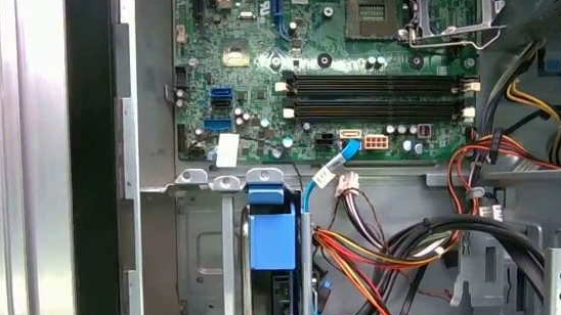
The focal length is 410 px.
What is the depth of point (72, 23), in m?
0.169
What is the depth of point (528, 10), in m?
0.276
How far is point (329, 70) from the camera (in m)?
0.329
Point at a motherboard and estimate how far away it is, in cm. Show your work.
Location: (297, 61)
Opposite edges: (175, 55), (476, 58)
Size in pixels = √((476 - 175)² + (58 - 55)²) = 301 px
True size ≈ 24.6 cm
Depth = focal length · true size / size in pixels = 410 · 24.6 / 301 = 33.5 cm
